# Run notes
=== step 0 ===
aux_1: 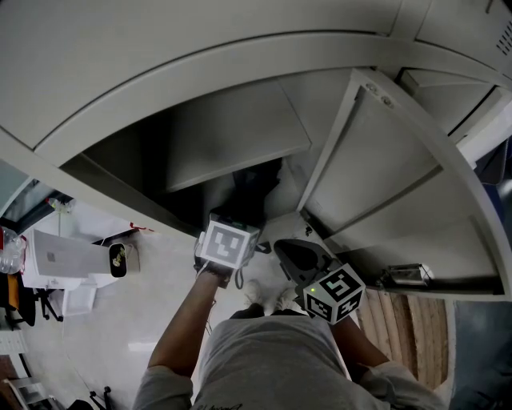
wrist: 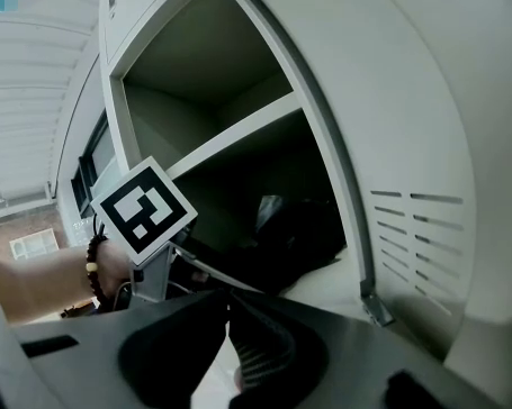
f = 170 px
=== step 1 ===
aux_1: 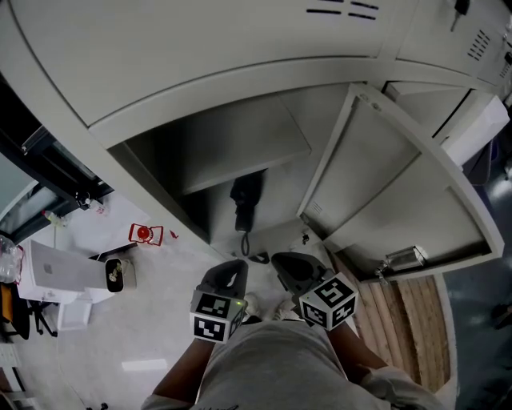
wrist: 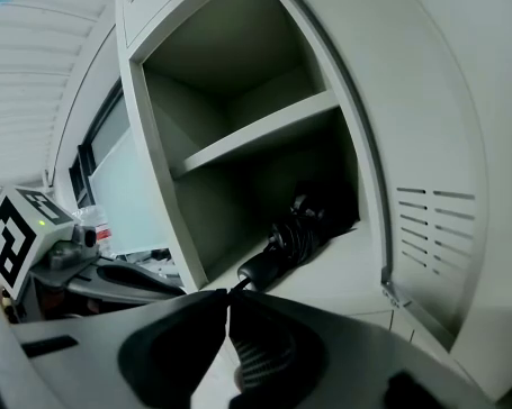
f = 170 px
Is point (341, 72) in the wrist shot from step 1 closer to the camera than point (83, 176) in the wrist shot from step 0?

Yes.

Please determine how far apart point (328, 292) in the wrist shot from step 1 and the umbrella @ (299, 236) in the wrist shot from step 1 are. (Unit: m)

0.091 meters.

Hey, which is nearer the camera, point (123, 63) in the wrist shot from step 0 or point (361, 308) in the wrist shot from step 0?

Point (361, 308) in the wrist shot from step 0.

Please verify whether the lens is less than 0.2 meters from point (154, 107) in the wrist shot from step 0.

No.

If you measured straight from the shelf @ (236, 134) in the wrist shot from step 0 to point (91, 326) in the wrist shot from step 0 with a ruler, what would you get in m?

0.213 meters.

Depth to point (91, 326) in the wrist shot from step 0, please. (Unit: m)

0.035 meters.

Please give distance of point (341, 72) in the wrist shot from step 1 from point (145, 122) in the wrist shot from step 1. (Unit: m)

0.263 meters.

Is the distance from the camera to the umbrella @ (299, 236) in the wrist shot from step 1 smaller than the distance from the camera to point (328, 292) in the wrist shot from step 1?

No.

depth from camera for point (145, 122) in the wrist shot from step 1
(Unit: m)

0.215 meters.

